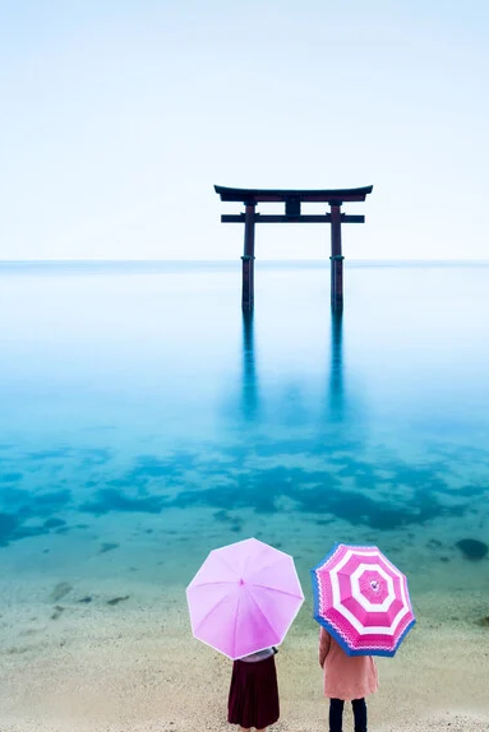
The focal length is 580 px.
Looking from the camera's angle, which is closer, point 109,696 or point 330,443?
point 109,696

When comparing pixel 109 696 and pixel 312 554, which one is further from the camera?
pixel 312 554

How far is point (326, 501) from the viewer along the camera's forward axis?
31.3ft

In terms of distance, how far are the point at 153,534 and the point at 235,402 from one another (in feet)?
26.7

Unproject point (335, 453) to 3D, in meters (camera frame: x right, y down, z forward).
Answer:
(1.88, 1.76, 12.09)

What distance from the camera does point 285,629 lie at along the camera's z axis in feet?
12.2

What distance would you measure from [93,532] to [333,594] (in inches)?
222

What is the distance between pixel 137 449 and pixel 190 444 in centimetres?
112

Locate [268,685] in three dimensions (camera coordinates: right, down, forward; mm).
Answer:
(179, 2088, 4136)

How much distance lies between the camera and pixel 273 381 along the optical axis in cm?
1871

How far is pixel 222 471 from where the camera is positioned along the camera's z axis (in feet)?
36.7

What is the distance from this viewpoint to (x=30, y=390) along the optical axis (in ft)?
60.3

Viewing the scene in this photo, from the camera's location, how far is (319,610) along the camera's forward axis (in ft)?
12.2

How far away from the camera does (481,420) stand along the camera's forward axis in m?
14.0

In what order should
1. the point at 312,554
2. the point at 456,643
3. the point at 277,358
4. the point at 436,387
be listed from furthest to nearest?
the point at 277,358 → the point at 436,387 → the point at 312,554 → the point at 456,643

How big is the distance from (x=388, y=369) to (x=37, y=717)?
56.1 feet

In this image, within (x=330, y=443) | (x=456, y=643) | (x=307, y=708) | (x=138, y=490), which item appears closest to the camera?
(x=307, y=708)

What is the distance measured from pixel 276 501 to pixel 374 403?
283 inches

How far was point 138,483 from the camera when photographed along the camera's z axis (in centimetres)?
1059

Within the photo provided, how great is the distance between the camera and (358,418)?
14.6 metres

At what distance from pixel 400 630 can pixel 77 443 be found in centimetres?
1053

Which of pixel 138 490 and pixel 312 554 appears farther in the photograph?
pixel 138 490

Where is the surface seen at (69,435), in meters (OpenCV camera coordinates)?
(-3.88, 1.51, 13.68)
